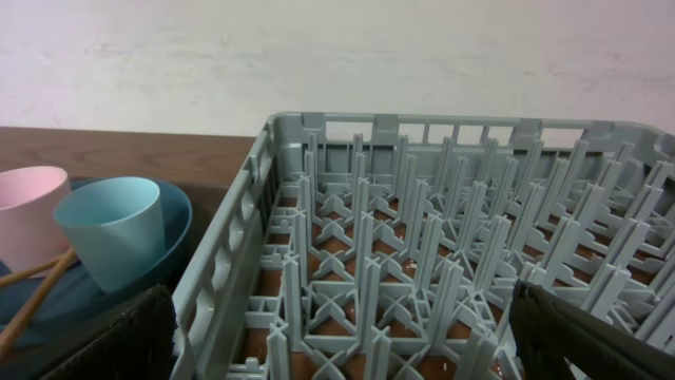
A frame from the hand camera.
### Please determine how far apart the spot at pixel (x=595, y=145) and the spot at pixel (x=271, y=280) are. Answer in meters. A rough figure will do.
Around 0.42 meters.

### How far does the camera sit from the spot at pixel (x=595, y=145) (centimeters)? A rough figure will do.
Roughly 43 centimeters.

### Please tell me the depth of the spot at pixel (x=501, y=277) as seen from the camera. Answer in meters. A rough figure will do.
About 0.32 meters.

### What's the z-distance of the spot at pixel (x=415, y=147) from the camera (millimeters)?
That's 435 millimeters.

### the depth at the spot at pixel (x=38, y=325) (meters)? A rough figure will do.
I'd say 0.22 meters.

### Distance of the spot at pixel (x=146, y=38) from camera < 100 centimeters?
yes

